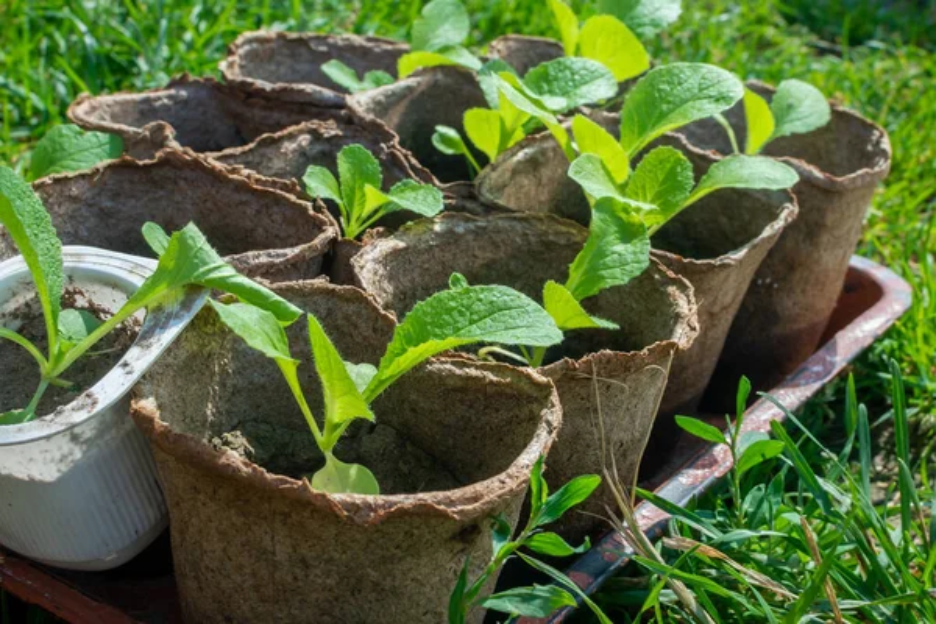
* **the pot rim near (381, 503) longest dimension:** 3.0 in
* **the pot rim near (381, 503) z distance from camera:** 14.4 in
* **the young green leaf near (462, 328) depth value:** 15.6 in
